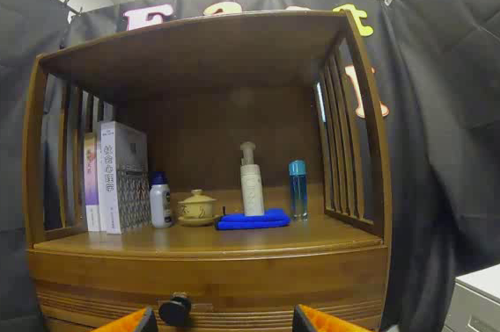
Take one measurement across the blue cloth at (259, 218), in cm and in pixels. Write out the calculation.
Actual size ~ 13.6 cm
Edge pixels: (216, 222), (288, 216)
Size in pixels = sqrt((288 - 216)**2 + (222 - 216)**2) = 72 px
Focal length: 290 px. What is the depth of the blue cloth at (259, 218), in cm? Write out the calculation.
Depth = focal length * actual size / size in pixels = 290 * 13.6 / 72 = 54.8 cm
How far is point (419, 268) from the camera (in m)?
0.968
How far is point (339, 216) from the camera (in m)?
0.530
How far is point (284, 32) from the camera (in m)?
0.402
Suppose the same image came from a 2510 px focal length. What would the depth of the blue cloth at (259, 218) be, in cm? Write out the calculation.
Depth = focal length * actual size / size in pixels = 2510 * 13.6 / 72 = 474.1 cm
